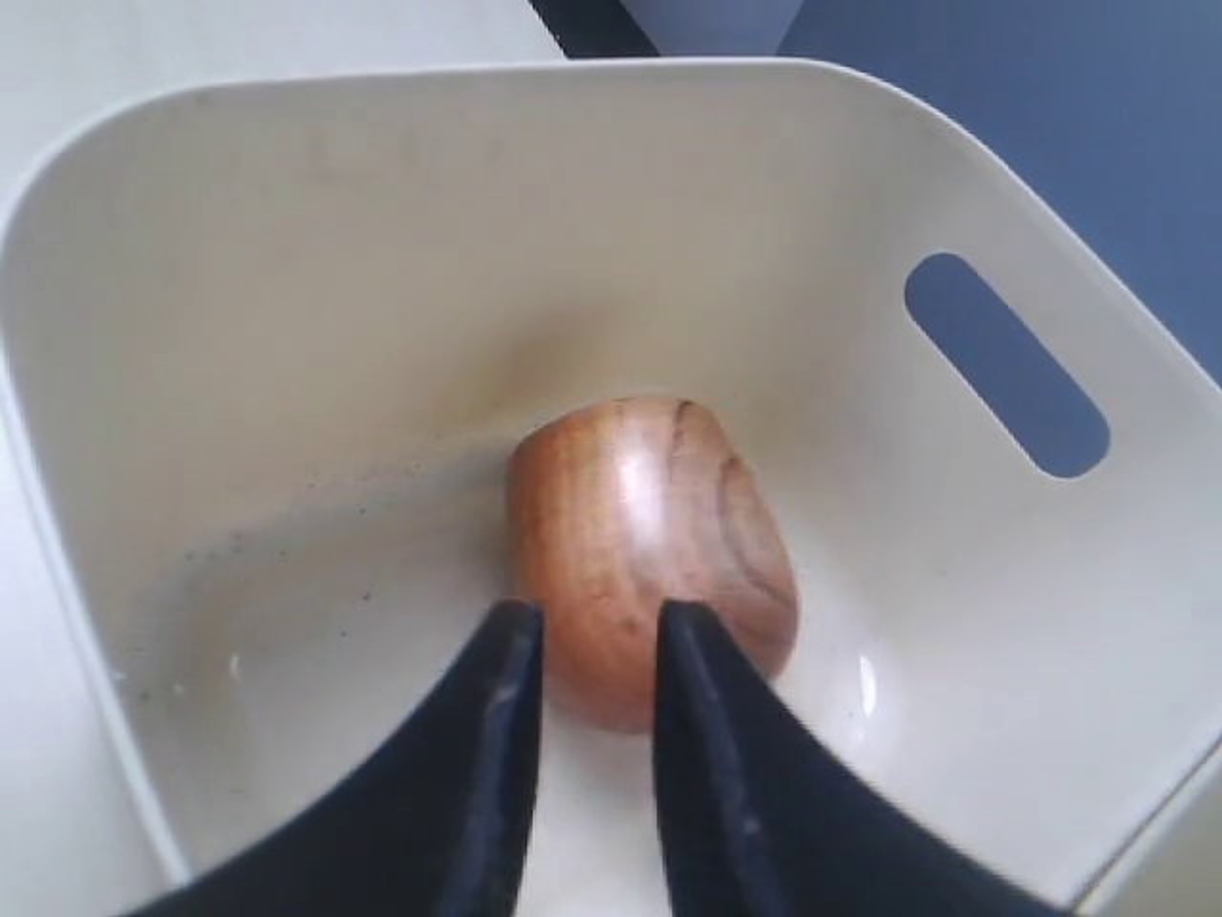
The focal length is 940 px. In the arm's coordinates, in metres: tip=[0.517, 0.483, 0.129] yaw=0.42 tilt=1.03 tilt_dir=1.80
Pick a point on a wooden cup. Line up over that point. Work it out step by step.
Wooden cup: at (650, 556)
Where the gripper would land: (400, 897)
Error right in the picture ~ 0.049 m
Error up in the picture ~ 0.078 m
Picture right, in the arm's axes = (cos(yaw), sin(yaw)) = (cos(0.42), sin(0.42)) = (0.913, 0.408)
Picture up, in the arm's axes = (-sin(yaw), cos(yaw)) = (-0.408, 0.913)
Move = error right * picture right + error up * picture up = 0.049 * (0.913, 0.408) + 0.078 * (-0.408, 0.913) = (0.013, 0.091) m
New position = tip + move = (0.517, 0.483) + (0.013, 0.091) = (0.530, 0.574) m
Distance to move = sqrt(0.013**2 + 0.091**2) = 0.092 m
Lined up before moving (within 0.02 m)? 0.092 >= 0.02, so no
